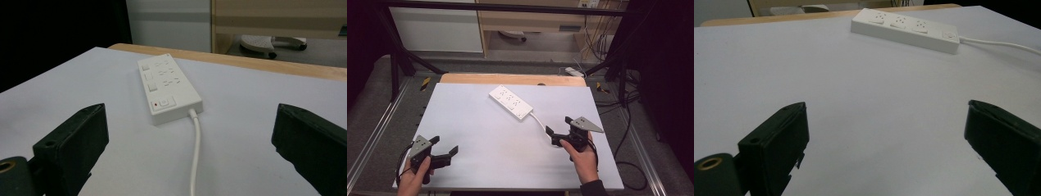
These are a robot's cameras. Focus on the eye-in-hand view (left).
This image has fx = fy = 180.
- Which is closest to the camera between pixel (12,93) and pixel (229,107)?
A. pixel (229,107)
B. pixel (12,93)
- A
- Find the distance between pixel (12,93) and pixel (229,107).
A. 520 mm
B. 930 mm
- A
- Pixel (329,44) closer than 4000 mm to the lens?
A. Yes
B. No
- A
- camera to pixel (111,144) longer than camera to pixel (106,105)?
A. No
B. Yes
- A
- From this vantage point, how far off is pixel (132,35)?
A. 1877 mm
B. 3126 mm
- A
